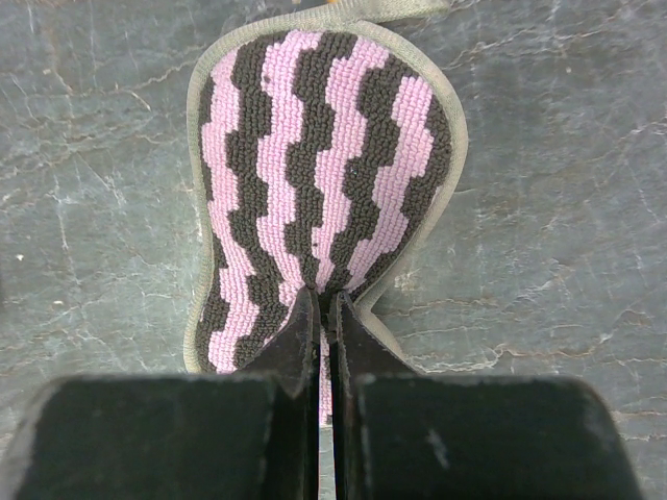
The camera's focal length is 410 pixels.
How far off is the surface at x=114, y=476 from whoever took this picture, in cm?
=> Its depth is about 3.0cm.
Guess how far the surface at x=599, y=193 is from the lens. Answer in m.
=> Looks like 0.170m.
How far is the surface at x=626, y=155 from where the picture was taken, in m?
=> About 0.166m from the camera.
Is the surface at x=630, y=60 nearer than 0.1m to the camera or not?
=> No
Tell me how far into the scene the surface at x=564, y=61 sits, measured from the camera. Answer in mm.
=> It's 160mm away.
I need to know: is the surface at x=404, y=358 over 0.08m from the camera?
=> Yes
